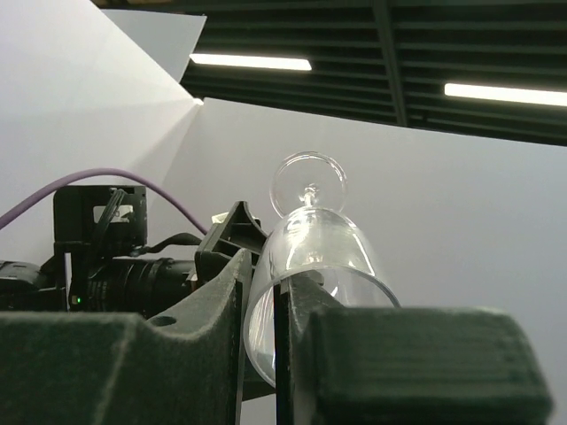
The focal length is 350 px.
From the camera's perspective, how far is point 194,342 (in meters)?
0.04

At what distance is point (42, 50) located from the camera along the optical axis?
0.65 metres

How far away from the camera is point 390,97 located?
261.3 centimetres

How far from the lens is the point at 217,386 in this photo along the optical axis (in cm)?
6.0

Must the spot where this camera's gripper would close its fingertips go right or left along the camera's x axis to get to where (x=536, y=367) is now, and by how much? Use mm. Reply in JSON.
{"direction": "right", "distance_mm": 31}

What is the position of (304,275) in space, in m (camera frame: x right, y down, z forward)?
(0.006, 0.019, 0.108)

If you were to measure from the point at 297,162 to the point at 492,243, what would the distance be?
48.4 cm

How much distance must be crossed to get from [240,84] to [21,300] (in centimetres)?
326.0

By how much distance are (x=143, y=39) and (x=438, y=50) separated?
1649mm

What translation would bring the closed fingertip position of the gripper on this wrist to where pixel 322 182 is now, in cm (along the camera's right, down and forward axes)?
(4.2, -4.5, 15.3)

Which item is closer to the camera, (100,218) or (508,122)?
(100,218)

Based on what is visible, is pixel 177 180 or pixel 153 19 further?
pixel 153 19

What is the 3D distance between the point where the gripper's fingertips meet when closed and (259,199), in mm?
679

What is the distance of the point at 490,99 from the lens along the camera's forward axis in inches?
86.55

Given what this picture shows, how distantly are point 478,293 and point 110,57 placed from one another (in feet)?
2.88

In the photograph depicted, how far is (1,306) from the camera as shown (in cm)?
23.7

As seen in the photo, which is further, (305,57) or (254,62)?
(254,62)

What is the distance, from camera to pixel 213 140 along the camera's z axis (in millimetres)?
938

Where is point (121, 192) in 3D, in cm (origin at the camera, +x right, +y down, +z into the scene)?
(-13.1, -1.9, 27.9)

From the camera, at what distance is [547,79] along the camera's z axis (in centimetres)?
192.4

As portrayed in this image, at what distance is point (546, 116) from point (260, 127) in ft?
7.20

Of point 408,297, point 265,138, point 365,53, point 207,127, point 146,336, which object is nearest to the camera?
point 146,336

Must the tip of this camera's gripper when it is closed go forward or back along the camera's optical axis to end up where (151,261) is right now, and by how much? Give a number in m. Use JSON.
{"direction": "forward", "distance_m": 0.147}

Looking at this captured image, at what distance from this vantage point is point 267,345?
129 mm

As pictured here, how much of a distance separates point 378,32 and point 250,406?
6.615ft

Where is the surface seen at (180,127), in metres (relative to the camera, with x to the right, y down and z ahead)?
(-0.287, -0.243, 0.961)

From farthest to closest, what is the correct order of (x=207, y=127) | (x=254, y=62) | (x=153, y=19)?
(x=254, y=62) → (x=153, y=19) → (x=207, y=127)
